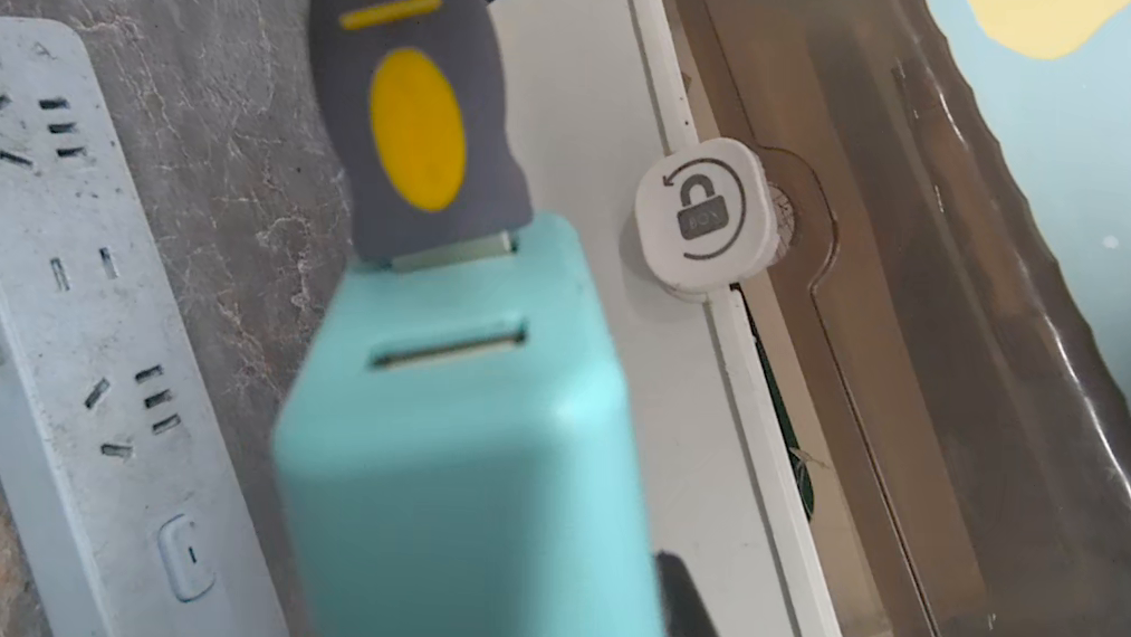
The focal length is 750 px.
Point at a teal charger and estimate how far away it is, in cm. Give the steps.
Pixel: (457, 457)
Endpoints: (310, 606), (648, 542)
Apparent span = sqrt((648 - 310)^2 + (606 - 542)^2) = 344 px
Real span: about 2.4 cm
Distance from the camera = focal length * real span / apparent span = 750 * 2.4 / 344 = 5.2 cm
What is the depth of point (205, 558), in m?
0.187
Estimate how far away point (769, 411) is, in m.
0.259
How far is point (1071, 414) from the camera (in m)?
0.226
